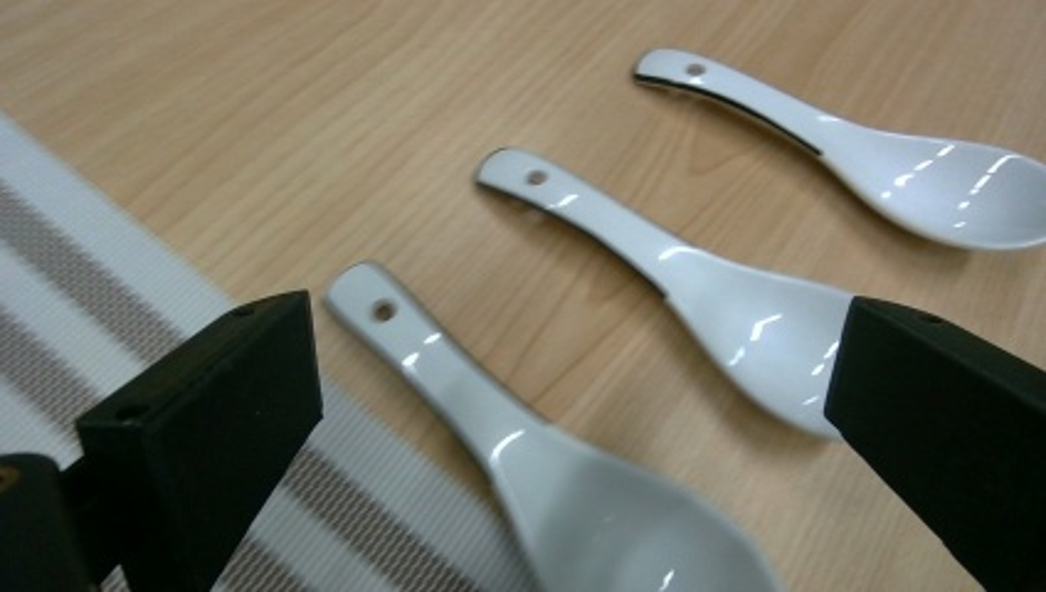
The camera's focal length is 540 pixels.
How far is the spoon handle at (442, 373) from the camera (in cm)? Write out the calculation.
Physical span ≈ 6.3 cm
Edges: (344, 275), (506, 437)
Span in the image = √((506 - 344)² + (437 - 275)²) = 229 px
Depth = focal length × physical span / span in the image = 540 × 6.3 / 229 = 14.9 cm
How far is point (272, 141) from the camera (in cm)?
16.9
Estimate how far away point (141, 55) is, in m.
0.178
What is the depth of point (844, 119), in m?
0.191
